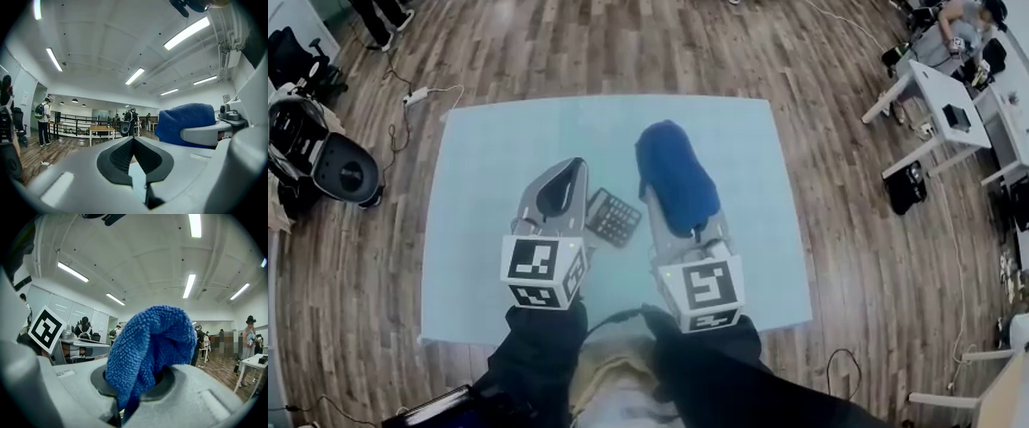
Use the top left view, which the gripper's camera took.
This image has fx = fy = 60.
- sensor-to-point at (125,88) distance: 14 ft
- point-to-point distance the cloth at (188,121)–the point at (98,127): 10 ft
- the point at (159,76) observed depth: 10 ft
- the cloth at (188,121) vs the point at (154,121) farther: the point at (154,121)
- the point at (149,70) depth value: 9 ft
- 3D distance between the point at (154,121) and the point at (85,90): 19 ft
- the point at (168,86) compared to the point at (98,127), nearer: the point at (98,127)
